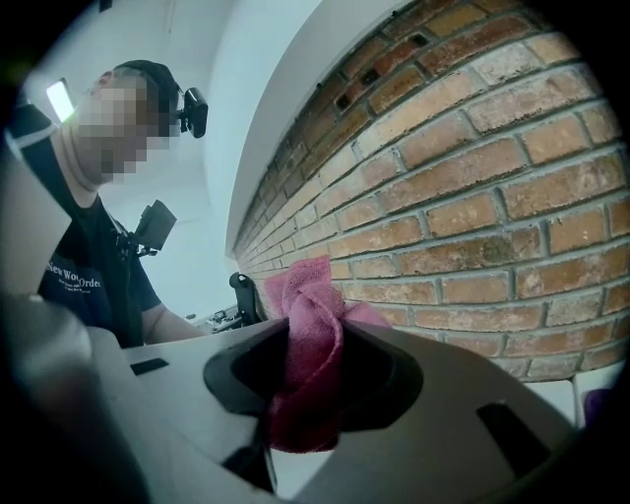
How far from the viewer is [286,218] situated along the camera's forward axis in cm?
55.9

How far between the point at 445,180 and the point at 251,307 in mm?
1677

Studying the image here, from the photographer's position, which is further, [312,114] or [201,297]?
[201,297]

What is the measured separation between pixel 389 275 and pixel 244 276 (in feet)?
5.15

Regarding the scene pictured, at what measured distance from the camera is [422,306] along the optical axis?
243 millimetres

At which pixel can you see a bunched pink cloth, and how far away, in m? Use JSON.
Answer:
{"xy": [309, 340], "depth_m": 0.083}

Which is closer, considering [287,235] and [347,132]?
[347,132]

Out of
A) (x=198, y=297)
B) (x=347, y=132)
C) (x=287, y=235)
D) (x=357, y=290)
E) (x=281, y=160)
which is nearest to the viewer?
(x=347, y=132)

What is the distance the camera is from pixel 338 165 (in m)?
0.31

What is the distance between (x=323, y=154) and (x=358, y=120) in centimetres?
11.9

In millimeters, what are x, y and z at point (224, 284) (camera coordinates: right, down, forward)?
(-1412, 570, 2140)

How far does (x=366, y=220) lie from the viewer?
299 mm

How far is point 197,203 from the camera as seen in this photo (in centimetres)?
207.4

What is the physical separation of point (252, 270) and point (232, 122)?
119.8cm

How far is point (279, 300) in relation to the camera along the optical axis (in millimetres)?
108

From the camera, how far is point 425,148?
171mm

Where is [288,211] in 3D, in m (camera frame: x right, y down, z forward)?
(-0.091, -0.140, 0.534)

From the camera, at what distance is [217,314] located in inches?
58.46

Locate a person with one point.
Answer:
[89, 246]
